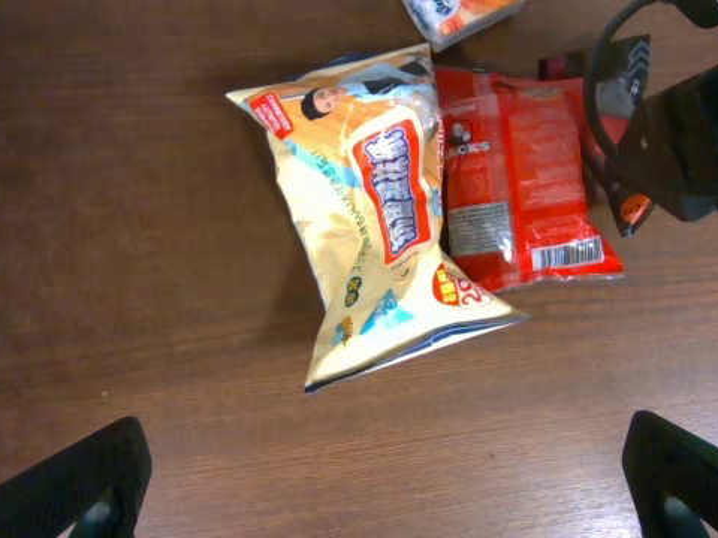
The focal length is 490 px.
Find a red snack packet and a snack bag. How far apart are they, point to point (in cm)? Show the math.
Red snack packet: pixel (524, 236), depth ≈ 30.0 cm
Snack bag: pixel (350, 118), depth ≈ 28.5 cm
Gap across the image ≈ 12.6 cm
Depth gap = 30.0 - 28.5 = 1.5 cm
Total distance = sqrt(gap across the image^2 + depth gap^2) = sqrt(12.6^2 + 1.5^2) = 12.7 cm
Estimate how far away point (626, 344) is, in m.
0.35
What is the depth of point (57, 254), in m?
0.31
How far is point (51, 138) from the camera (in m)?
0.32
